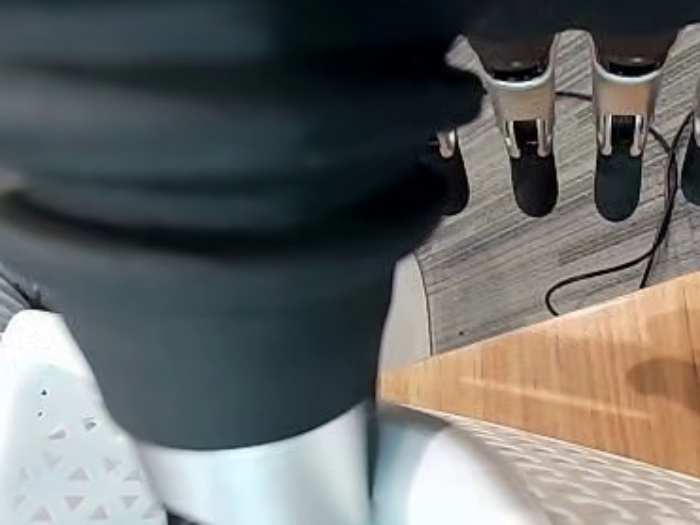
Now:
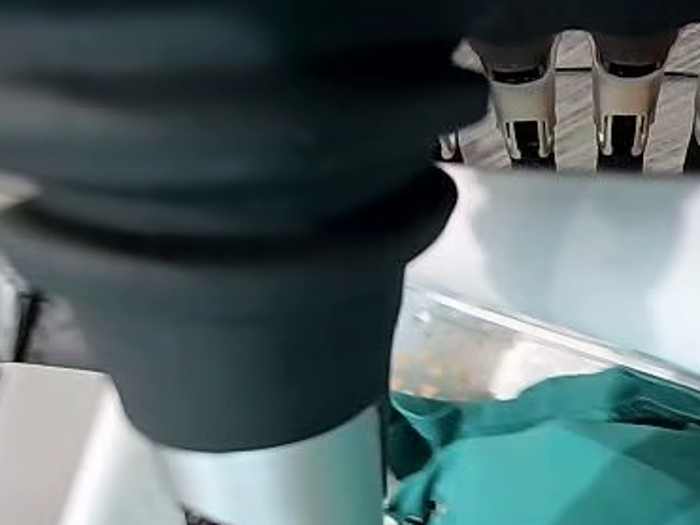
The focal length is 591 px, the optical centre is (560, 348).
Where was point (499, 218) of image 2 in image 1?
hidden
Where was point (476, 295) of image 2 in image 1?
hidden
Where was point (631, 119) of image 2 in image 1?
on the gripper
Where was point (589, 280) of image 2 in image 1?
hidden
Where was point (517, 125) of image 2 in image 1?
on the gripper
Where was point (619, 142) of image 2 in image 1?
on the gripper
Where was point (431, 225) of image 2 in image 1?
on the gripper
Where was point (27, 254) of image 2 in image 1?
on the gripper
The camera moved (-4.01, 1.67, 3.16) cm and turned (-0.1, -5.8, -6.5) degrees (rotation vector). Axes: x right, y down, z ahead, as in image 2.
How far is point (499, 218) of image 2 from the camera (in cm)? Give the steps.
Match in image 1: hidden, so can't triangulate
Depth by eye ≈ 12.7 cm
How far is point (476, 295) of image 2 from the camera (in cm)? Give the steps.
Match in image 1: hidden, so can't triangulate
Depth by eye ≈ 13.7 cm
